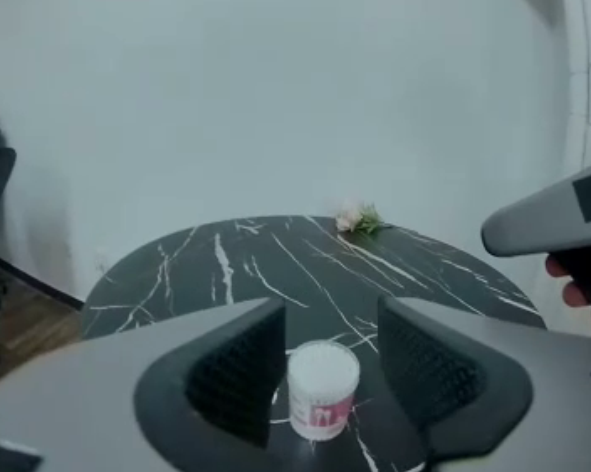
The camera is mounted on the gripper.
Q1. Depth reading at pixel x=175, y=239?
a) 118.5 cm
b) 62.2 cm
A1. b

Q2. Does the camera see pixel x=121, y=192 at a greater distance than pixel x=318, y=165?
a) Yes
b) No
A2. a

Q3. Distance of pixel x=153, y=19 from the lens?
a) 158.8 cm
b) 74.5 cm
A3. b

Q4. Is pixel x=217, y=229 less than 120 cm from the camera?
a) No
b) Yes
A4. b

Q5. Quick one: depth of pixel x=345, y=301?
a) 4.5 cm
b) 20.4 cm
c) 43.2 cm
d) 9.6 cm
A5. c

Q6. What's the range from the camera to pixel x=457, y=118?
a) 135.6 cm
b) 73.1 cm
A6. b

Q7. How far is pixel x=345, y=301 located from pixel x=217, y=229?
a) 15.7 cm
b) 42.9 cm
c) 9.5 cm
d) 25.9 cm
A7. b

